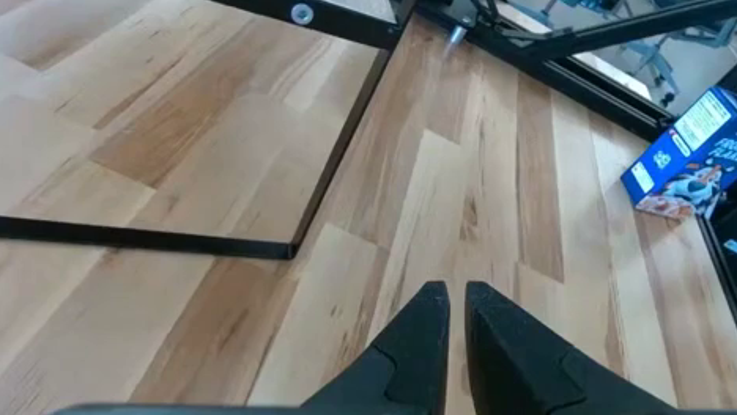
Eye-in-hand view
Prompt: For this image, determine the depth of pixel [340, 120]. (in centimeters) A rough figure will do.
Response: 38 centimeters

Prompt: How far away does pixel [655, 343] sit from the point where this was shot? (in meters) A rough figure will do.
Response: 0.36 meters

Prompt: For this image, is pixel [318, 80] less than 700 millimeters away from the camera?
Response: Yes

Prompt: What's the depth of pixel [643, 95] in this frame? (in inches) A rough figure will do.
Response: 27 inches

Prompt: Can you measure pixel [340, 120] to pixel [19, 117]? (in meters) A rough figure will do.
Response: 0.19 meters

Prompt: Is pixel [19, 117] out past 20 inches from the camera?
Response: No

